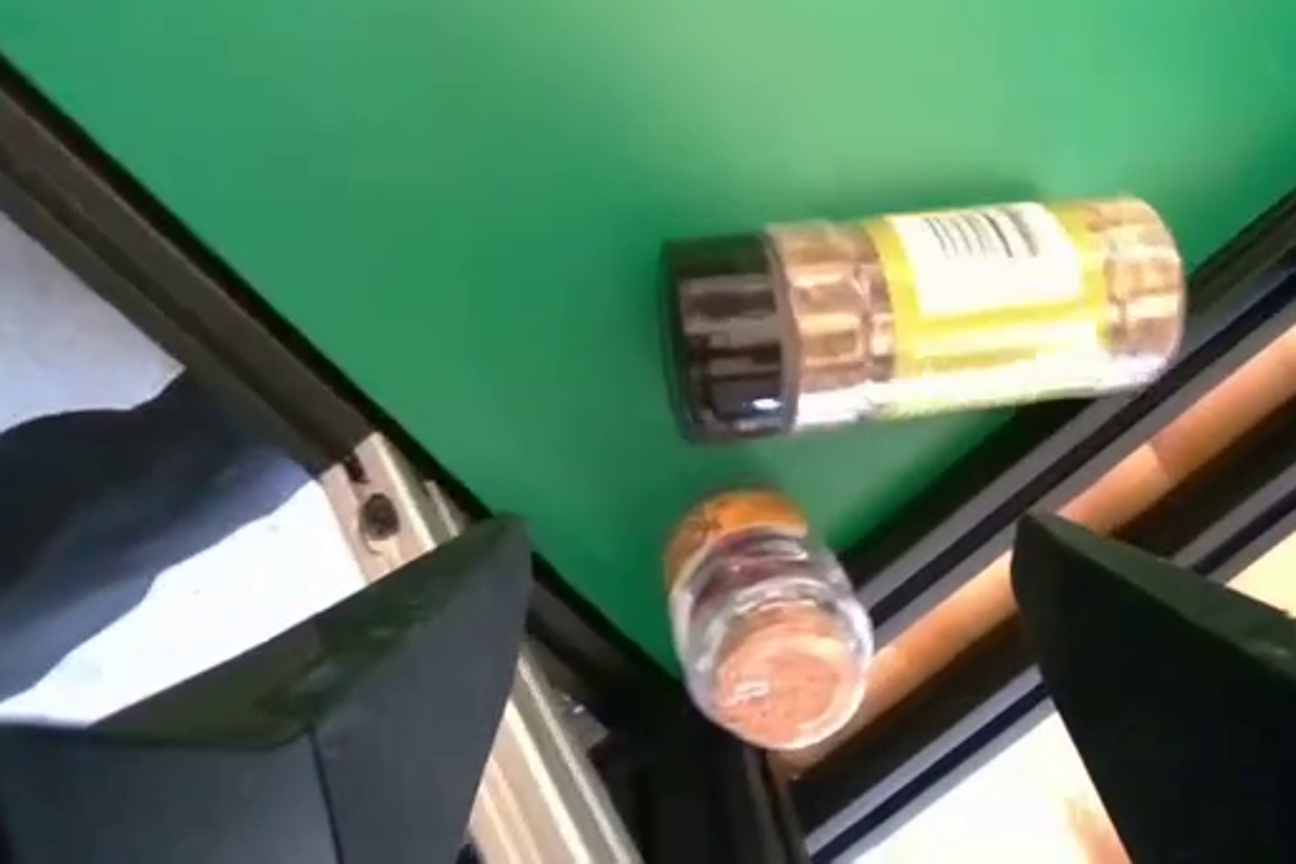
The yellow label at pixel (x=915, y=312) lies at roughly 17.5 cm from the camera.
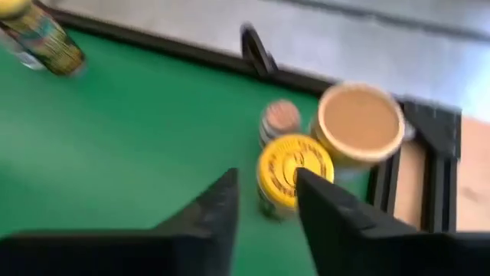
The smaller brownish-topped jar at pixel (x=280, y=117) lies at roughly 23.5 cm from the camera.
